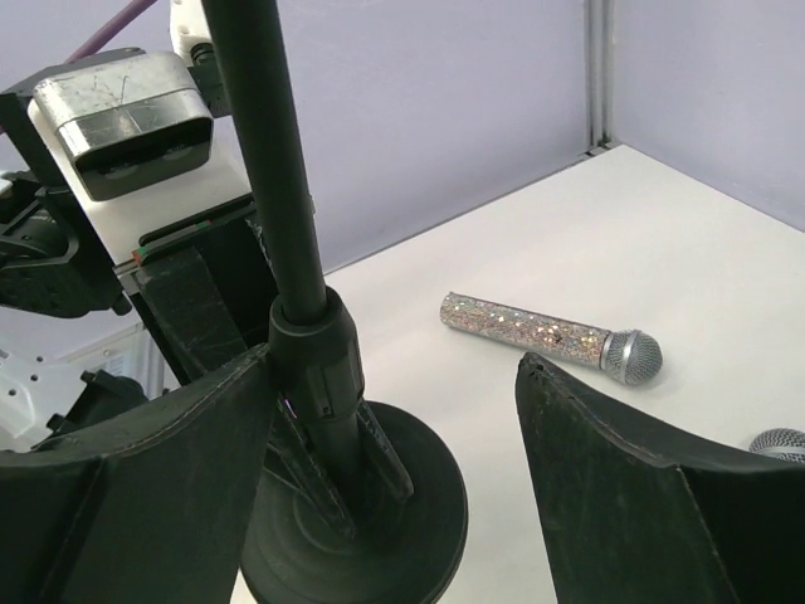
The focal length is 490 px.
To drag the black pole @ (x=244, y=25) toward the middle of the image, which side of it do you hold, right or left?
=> Right.
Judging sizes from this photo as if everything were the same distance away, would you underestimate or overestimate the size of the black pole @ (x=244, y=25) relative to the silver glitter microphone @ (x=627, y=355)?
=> Overestimate.
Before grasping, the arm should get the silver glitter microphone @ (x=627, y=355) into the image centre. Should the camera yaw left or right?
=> Right.
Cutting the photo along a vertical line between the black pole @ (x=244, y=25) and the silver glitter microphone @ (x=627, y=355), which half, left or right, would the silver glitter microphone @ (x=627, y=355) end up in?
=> Right.
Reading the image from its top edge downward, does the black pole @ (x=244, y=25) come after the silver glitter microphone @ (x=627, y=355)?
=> No.
